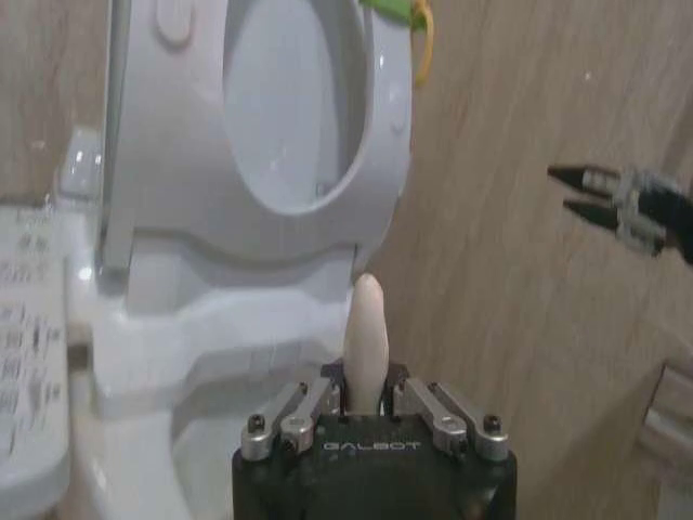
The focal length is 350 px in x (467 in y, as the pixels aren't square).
Measured from the camera, the closer of pixel (171, 371) and pixel (631, 295) is pixel (171, 371).
Pixel (336, 129) lies at roughly 47.7cm from the camera.
Of the pair pixel (566, 261) and pixel (310, 78), the one farther out is pixel (566, 261).
The camera is separated from pixel (364, 40) by 45.2cm.
